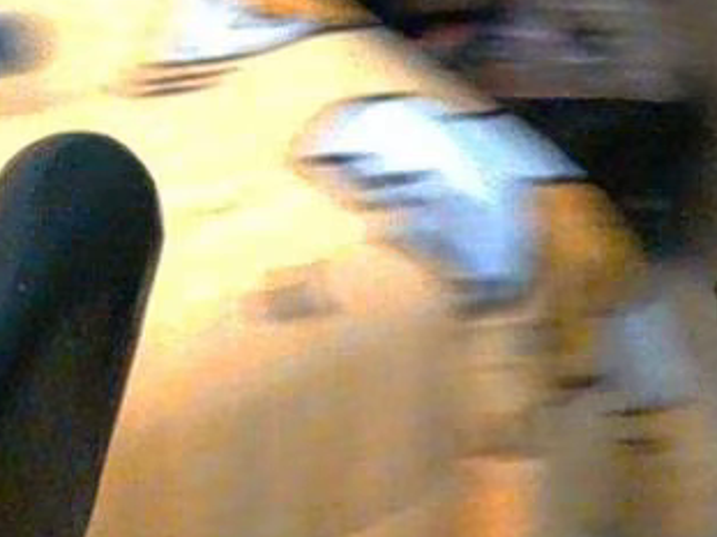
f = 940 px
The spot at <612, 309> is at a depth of 554 mm.
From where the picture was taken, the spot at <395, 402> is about 427 mm away.
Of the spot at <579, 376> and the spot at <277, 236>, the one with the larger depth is the spot at <579, 376>.
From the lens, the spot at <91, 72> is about 476 mm away.
